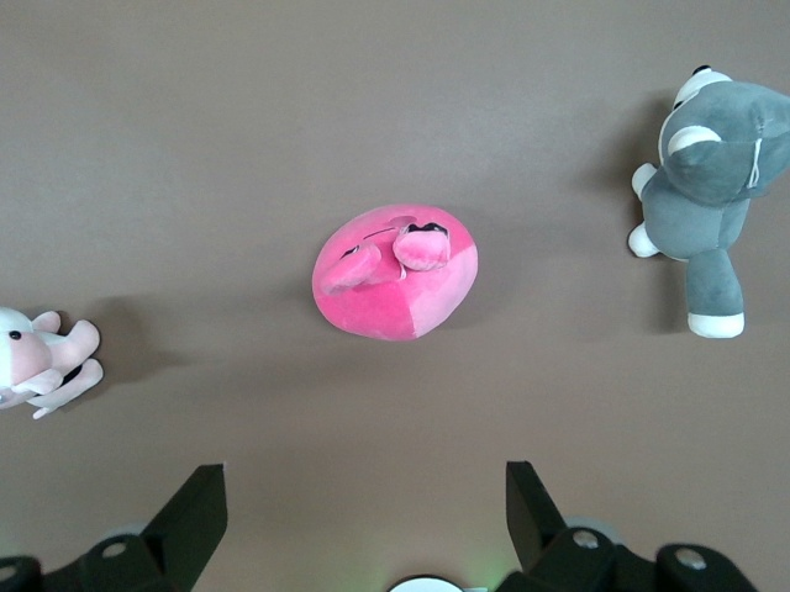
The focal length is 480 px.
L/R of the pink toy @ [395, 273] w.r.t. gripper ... Right.
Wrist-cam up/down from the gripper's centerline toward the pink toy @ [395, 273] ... Up.
